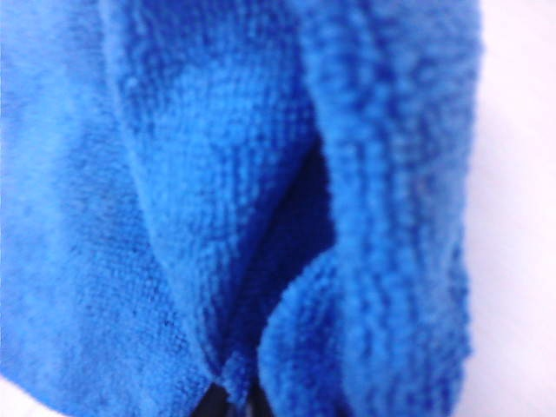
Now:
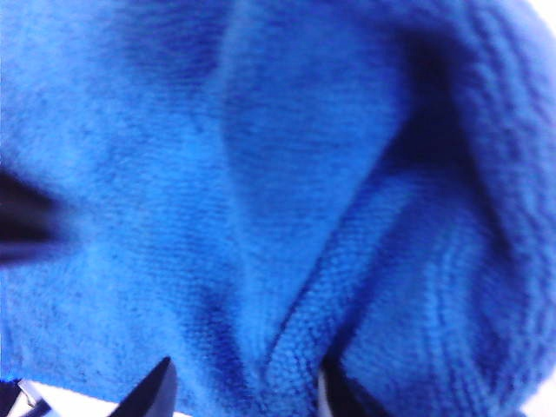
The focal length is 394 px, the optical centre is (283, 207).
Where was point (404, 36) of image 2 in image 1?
moved
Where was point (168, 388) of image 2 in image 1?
on the gripper
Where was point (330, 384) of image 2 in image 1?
on the gripper
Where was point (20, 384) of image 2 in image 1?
out of view
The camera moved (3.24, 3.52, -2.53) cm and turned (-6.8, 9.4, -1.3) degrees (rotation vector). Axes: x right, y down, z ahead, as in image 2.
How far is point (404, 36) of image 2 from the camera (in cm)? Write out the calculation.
Match in image 1: it moved, so can't triangulate
Estimated depth ≈ 6.9 cm
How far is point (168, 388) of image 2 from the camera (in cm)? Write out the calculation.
Match in image 1: it moves with the camera, so can't triangulate
Estimated depth ≈ 8.8 cm
